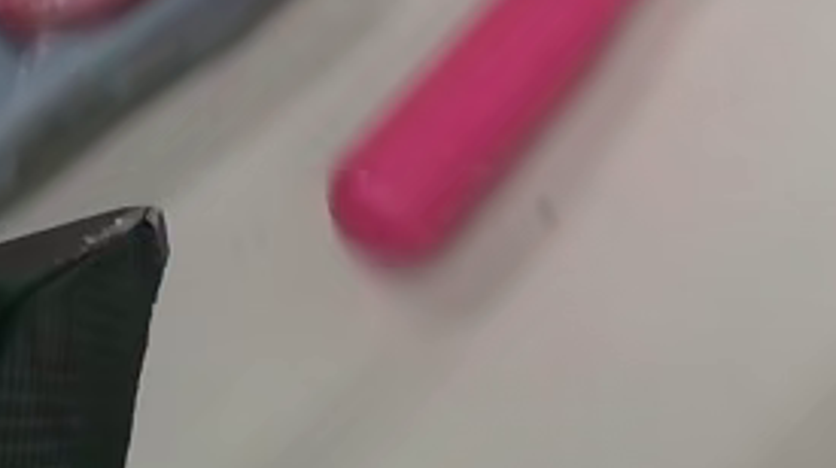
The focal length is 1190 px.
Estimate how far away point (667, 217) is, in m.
0.211
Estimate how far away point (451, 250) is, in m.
0.209
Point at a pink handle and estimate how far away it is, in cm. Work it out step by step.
Location: (445, 144)
Opposite edges: (466, 28), (555, 107)
Span in the image = √((555 − 466)² + (107 − 28)²) = 119 px
Real span ≈ 2.1 cm
Depth = focal length × real span / span in the image = 1190 × 2.1 / 119 = 21.0 cm
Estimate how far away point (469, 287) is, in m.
0.205
